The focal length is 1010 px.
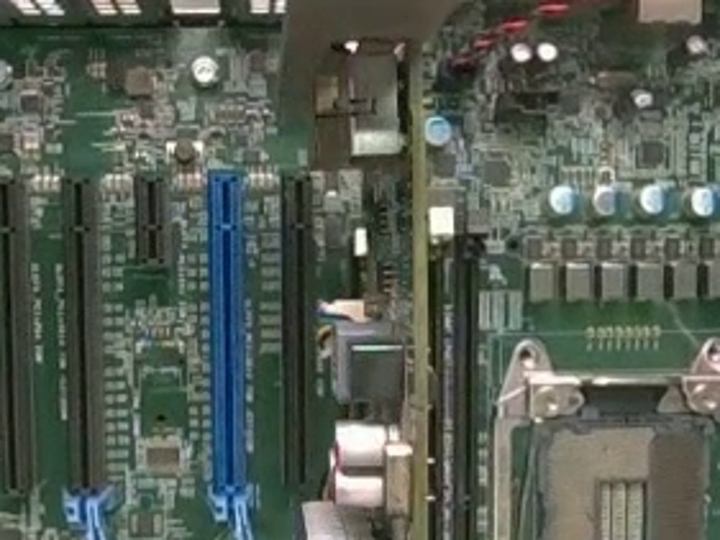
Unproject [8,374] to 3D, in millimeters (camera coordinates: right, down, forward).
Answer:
(-99, 30, 278)

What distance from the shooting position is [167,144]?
0.286m

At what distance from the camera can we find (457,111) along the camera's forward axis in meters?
0.295

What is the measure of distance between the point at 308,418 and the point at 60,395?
72 mm

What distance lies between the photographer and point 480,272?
0.296 meters

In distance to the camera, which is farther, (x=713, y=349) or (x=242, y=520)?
(x=713, y=349)

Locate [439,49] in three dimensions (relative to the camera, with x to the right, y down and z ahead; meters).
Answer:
(0.022, -0.063, 0.293)

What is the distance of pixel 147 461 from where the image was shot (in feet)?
0.941

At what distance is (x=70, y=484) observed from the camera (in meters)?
0.279

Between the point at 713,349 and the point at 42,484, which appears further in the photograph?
the point at 713,349

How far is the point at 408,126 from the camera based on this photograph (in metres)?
0.130

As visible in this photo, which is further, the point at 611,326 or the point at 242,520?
the point at 611,326

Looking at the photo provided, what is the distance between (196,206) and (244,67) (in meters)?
0.042

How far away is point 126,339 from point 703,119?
0.179m

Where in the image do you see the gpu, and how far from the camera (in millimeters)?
(393, 533), 136 millimeters

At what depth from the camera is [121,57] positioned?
28.5 cm

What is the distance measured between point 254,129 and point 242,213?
0.025 meters

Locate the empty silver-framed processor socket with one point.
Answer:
(623,508)

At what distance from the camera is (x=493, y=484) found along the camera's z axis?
298 millimetres
